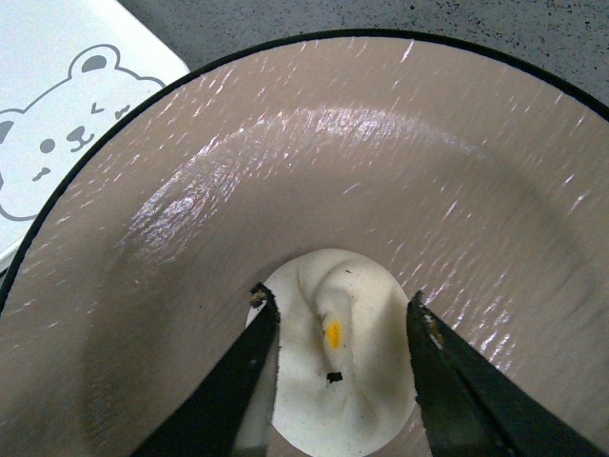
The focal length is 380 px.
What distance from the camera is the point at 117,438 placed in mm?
118

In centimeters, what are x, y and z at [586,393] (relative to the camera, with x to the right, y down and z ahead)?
(7.5, 4.2, 10.0)

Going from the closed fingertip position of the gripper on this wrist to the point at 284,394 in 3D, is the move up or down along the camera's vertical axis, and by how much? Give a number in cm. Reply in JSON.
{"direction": "down", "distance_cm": 2.0}

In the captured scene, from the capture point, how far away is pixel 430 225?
13.3 centimetres

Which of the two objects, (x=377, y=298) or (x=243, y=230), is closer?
(x=377, y=298)

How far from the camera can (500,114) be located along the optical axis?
12.5cm

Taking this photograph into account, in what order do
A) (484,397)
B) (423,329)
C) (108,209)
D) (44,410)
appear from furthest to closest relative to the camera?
(108,209), (44,410), (423,329), (484,397)

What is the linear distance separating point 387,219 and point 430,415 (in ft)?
0.228

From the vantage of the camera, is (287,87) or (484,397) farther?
(287,87)

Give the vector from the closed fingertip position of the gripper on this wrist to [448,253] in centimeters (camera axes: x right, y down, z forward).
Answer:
(4.0, -1.5, 2.7)

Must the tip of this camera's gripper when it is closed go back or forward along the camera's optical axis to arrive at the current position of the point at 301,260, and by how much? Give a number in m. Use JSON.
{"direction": "forward", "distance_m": 0.020}

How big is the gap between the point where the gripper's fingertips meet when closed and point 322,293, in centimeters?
0.7

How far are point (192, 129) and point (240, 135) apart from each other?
18mm

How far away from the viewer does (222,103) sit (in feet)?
0.481

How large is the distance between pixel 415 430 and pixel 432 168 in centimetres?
8.5

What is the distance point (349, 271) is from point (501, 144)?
69 mm

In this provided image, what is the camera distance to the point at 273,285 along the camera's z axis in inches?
4.75

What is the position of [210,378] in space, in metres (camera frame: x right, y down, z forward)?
(-0.017, 0.026, 0.069)

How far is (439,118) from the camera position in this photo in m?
0.134

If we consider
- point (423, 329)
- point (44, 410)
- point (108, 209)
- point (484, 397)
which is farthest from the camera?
point (108, 209)

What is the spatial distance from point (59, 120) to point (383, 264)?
0.677 feet

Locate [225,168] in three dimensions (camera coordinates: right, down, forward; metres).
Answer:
(-0.031, -0.026, 0.149)

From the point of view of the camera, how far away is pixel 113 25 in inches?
9.45

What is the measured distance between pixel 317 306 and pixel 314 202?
5.3cm

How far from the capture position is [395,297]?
0.108 m

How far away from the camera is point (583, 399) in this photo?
0.327ft

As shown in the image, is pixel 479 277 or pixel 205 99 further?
pixel 205 99
